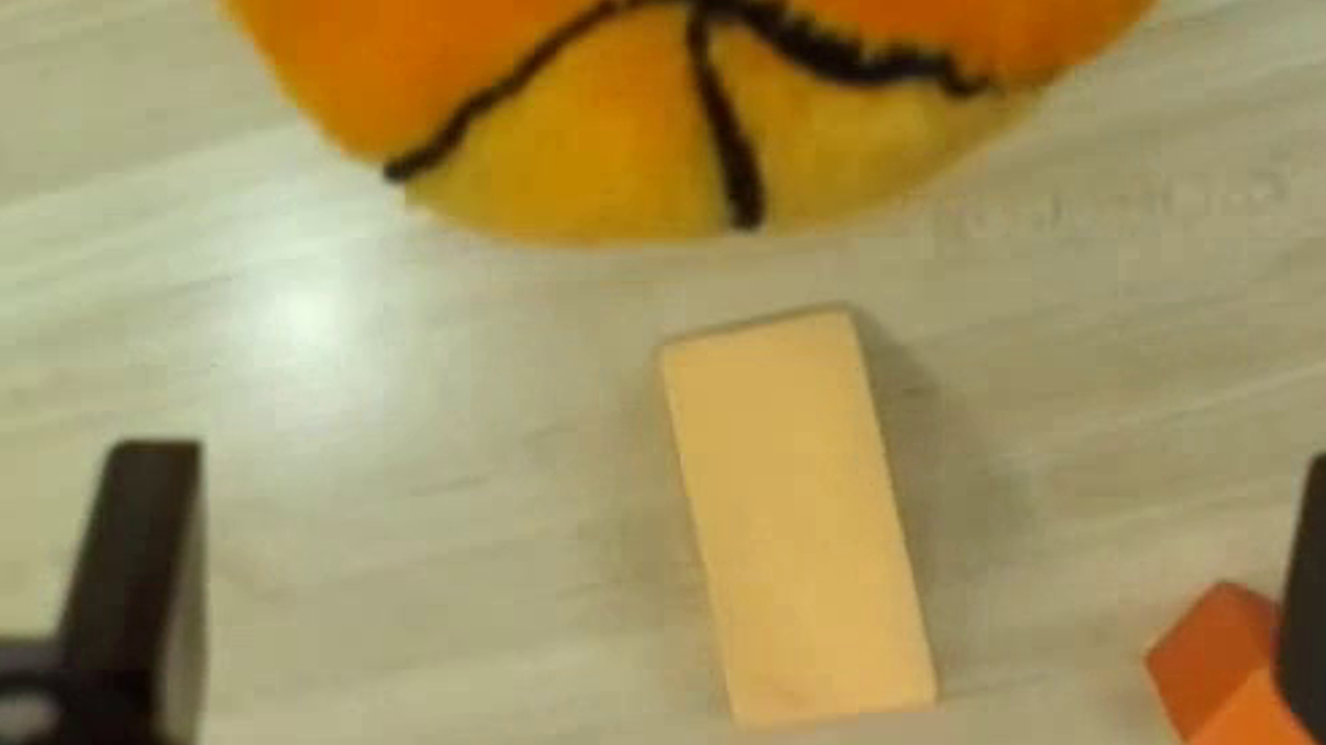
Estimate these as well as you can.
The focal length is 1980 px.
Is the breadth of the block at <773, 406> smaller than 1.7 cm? No.
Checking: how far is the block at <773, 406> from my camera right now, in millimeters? It's 375 mm away.
